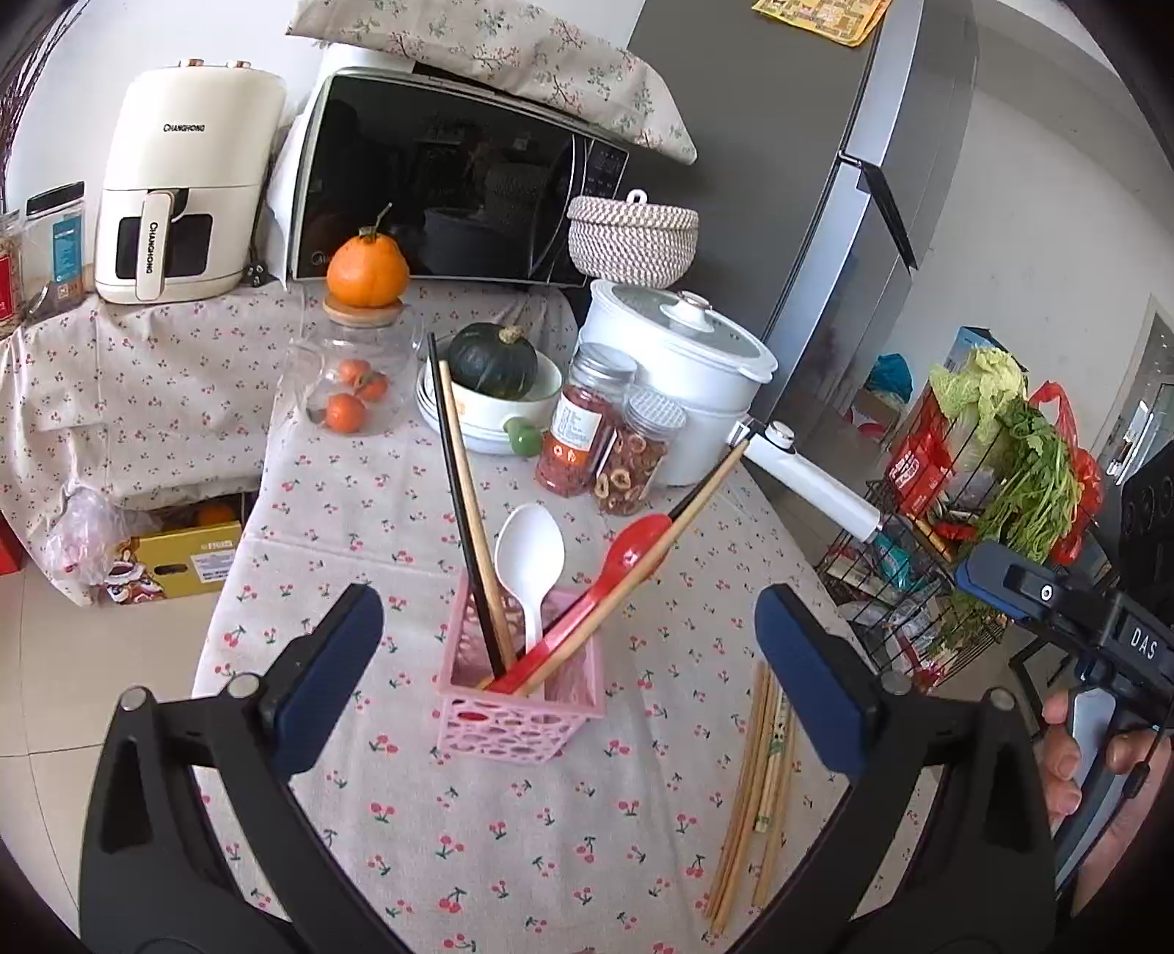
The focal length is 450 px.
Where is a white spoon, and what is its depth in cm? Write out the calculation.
Position in the image: (529, 557)
Edge pixels: (502, 586), (564, 561)
Span in the image = sqrt((564 - 502)^2 + (586 - 561)^2) = 67 px
Actual span ≈ 3.5 cm
Depth = focal length * actual span / span in the image = 450 * 3.5 / 67 = 23.5 cm
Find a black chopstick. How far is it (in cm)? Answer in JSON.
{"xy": [451, 456], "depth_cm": 21.8}
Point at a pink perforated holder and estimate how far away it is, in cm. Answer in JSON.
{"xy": [523, 704], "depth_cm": 17.6}
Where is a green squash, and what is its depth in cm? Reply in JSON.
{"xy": [491, 374], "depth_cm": 44.2}
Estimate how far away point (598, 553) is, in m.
0.41
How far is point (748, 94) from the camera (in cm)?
54.1
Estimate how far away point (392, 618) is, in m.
0.29
